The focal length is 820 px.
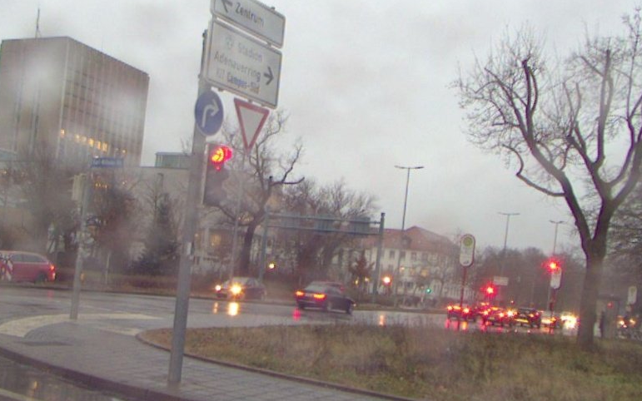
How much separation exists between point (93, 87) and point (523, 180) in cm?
1997

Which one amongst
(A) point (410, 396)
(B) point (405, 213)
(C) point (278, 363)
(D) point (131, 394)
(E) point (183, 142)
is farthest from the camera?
(B) point (405, 213)

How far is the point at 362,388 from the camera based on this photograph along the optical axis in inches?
469

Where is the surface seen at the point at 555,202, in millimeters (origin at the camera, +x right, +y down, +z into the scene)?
(6952, 129, 26051)

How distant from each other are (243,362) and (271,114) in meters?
3.94

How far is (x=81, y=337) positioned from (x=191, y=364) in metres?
3.36

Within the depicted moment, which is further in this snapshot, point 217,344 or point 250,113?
point 217,344

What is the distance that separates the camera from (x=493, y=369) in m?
13.2

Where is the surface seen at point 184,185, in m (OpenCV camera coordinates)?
(-1.92, -0.20, 11.40)

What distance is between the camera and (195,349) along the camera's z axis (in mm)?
14262

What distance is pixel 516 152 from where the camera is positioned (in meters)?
29.3

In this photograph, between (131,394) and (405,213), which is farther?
(405,213)

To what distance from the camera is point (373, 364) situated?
1361 centimetres

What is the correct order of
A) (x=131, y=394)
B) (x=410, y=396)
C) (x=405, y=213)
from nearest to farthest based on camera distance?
(x=131, y=394), (x=410, y=396), (x=405, y=213)

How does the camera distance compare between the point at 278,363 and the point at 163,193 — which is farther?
the point at 278,363

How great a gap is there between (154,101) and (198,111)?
66cm

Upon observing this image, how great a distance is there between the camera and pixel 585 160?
27.2m

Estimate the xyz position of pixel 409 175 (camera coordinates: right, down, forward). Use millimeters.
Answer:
(7534, -1968, 75039)

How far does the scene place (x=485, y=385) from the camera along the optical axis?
42.5 ft

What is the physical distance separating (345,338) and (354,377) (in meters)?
5.31

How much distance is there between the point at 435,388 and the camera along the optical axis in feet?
42.2

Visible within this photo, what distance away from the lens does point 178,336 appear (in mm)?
15674

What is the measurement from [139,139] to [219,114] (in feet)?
3.74
